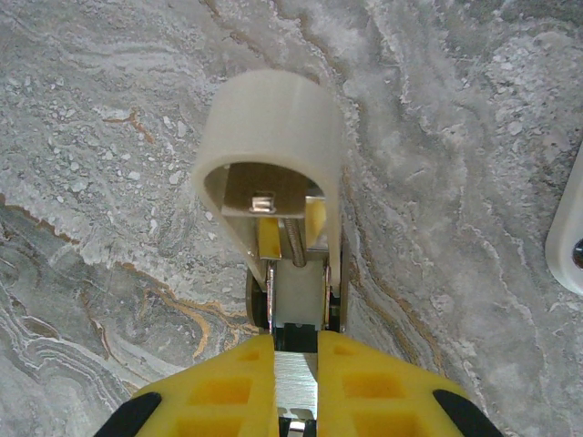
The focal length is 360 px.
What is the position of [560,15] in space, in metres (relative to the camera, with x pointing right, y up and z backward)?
(0.080, 0.061, -0.105)

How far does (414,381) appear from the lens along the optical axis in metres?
0.067

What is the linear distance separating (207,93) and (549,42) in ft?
0.355

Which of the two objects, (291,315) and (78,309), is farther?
(78,309)

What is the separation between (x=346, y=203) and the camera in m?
0.115

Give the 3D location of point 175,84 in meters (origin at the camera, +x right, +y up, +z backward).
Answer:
(-0.041, 0.047, -0.124)

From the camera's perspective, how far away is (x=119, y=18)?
0.128 m

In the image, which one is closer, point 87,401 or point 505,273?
point 505,273

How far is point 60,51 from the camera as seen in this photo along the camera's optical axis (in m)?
0.131

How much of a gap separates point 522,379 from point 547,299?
0.026 meters

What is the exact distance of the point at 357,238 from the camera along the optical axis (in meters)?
0.115

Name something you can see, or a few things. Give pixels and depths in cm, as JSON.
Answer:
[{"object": "marbled table", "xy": [110, 137], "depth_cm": 12.8}, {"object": "stapler", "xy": [274, 137], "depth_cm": 4.5}]

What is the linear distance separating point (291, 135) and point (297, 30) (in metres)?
0.088

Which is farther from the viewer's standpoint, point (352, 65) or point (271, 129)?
point (352, 65)

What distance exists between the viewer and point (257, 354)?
3.14 inches

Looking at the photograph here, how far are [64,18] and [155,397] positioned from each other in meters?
0.140

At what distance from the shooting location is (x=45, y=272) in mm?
133

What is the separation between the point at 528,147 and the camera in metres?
0.107
